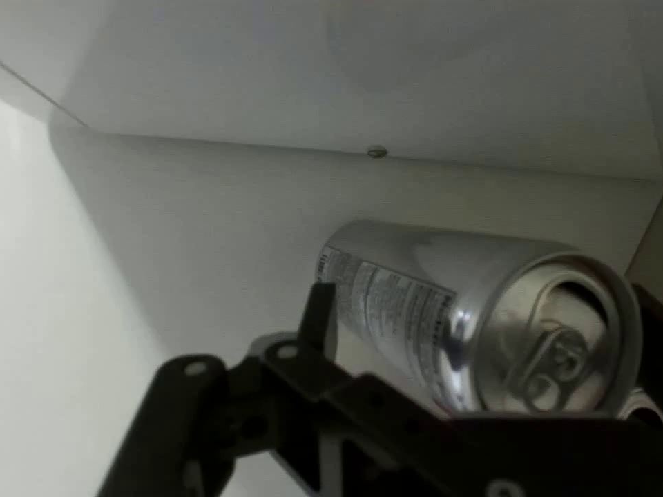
**Give me the depth of the silver can seen at (402, 303). Answer in centimetres. No need to be exact. Write numbers in words.**
seventeen centimetres

**what is distance of the point at (548, 168) to the camera
Answer in centimetres. No need to be exact. Write numbers in words.**
twenty-eight centimetres

**How far away from the viewer does the point at (79, 316) sit? Answer in centimetres. No need to be exact. Write numbers in words.**
twenty-four centimetres

**23 centimetres — is the point at (372, 382) closer than that to the camera? Write 1 for yes and 0 for no.**
1

**Which is closer to the camera if you compare the point at (574, 208) and the point at (566, 324)?**
the point at (566, 324)

**closer to camera: the point at (158, 445) or the point at (5, 279)?**
the point at (158, 445)

**What's the spatial distance between the silver can seen at (402, 303) and the point at (548, 168)? Answer in centimetres. No need to be exact. Write numbers in words.**
sixteen centimetres

